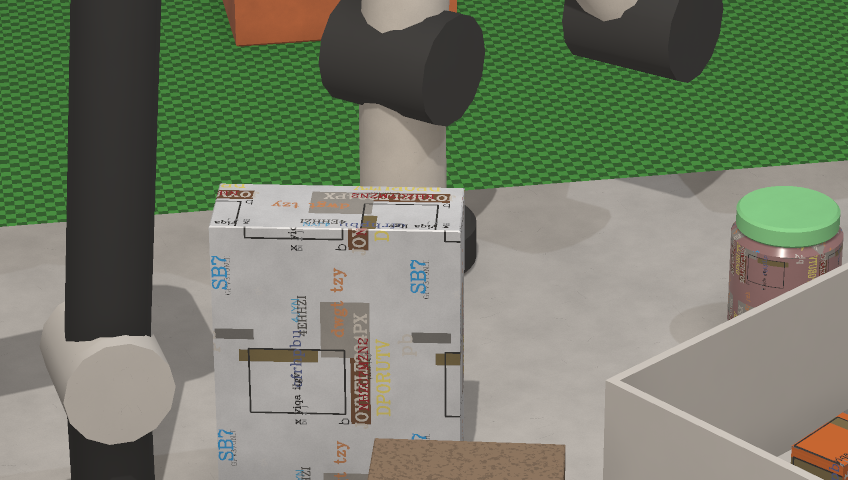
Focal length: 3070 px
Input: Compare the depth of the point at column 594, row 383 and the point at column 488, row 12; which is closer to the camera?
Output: The point at column 594, row 383 is nearer.
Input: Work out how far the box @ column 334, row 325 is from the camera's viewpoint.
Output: 6ft or so.
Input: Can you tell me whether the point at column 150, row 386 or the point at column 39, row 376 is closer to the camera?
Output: Going with the point at column 150, row 386.
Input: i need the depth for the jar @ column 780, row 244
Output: Depth: 7ft.
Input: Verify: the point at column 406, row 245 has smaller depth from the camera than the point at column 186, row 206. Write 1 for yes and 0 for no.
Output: 1
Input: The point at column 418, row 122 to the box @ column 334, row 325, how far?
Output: It's about 1ft.
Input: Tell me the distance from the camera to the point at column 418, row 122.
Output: 7ft, roughly.
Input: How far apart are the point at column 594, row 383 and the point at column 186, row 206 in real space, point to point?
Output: About 7ft apart.
